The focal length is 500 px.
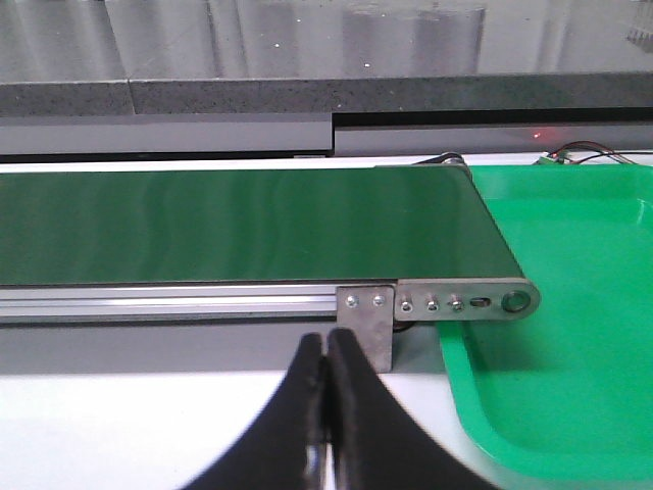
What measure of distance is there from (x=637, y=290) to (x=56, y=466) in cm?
40.2

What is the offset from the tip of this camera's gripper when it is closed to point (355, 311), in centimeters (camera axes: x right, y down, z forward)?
(1.6, 1.4, 17.7)

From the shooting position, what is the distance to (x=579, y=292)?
38.1cm

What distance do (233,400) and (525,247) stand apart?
277 mm

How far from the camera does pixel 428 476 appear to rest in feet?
0.20

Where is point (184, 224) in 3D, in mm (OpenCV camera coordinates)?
(-95, -6, 343)

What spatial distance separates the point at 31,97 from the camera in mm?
542

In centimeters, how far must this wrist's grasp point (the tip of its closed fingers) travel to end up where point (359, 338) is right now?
19.1

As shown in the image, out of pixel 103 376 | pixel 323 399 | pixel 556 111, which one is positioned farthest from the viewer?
pixel 556 111

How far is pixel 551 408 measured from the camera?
292 millimetres

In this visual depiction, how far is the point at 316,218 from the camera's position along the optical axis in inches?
13.65

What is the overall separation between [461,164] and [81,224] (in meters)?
0.29

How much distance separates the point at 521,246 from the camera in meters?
0.43

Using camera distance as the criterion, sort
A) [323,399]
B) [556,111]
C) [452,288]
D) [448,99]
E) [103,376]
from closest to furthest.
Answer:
1. [323,399]
2. [452,288]
3. [103,376]
4. [448,99]
5. [556,111]

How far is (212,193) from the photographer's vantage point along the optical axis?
38.0 cm

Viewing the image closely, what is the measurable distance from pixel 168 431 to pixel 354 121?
407 millimetres

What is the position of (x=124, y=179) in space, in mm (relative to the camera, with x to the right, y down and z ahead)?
(-158, -43, 403)

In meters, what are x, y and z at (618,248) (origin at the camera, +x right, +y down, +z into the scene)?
(0.250, 0.013, 0.429)

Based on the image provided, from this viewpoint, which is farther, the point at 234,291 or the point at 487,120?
the point at 487,120

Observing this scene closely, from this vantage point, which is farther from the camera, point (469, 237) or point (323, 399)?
point (469, 237)

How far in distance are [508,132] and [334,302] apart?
398mm

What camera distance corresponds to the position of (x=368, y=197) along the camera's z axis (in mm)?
371

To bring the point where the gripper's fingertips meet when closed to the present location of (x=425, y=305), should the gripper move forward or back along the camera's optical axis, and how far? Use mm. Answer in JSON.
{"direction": "forward", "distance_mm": 172}

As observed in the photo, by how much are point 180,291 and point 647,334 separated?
0.31 m

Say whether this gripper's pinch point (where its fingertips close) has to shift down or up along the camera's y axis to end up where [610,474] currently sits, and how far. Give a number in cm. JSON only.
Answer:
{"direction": "down", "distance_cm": 7.3}

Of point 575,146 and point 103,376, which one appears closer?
point 103,376

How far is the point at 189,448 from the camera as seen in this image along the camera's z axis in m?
0.28
